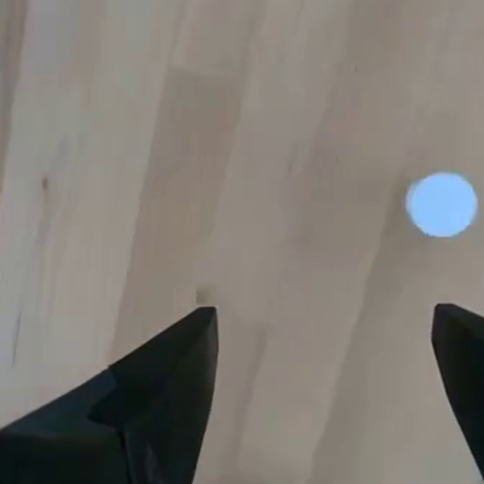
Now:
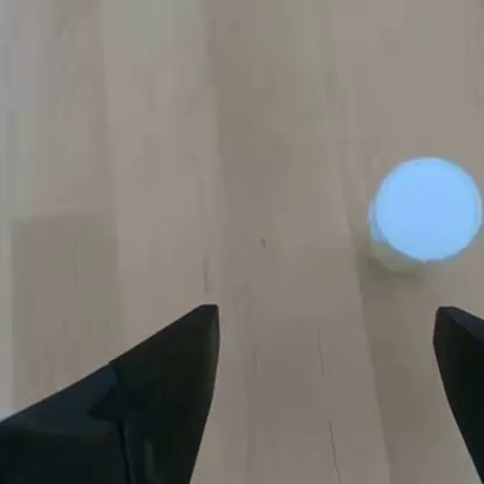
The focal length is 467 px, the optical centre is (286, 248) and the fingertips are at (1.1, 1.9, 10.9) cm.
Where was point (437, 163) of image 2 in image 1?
[453, 179]
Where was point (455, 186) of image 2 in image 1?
[460, 201]
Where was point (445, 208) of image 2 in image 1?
[448, 211]
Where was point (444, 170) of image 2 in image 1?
[458, 189]
